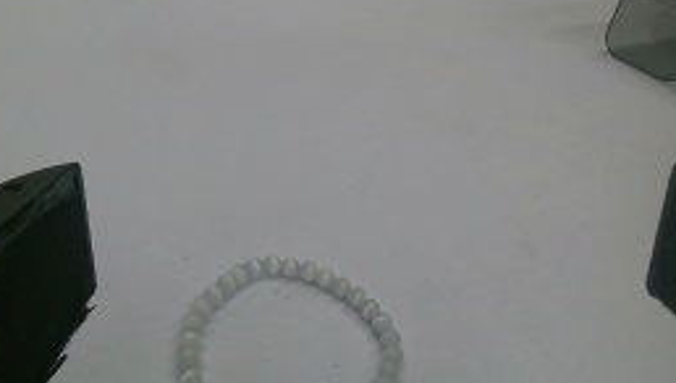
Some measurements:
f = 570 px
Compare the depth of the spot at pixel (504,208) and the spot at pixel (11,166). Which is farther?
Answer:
The spot at pixel (504,208), it's more distant.
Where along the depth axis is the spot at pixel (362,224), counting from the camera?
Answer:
Roughly 208mm from the viewpoint.
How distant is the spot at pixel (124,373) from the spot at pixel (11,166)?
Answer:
Roughly 98mm in a straight line.
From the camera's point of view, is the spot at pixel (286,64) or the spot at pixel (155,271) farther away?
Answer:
The spot at pixel (286,64) is the farther one.
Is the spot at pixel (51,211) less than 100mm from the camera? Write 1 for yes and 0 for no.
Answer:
1
